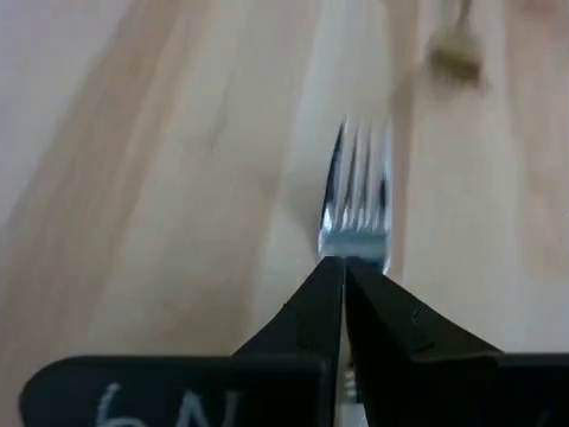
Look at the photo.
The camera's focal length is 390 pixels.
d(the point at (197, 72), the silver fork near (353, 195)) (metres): 0.08
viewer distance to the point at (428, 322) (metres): 0.07
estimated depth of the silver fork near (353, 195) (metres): 0.13
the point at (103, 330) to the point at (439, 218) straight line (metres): 0.11
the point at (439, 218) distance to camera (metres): 0.13
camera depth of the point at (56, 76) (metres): 0.14
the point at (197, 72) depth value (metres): 0.15
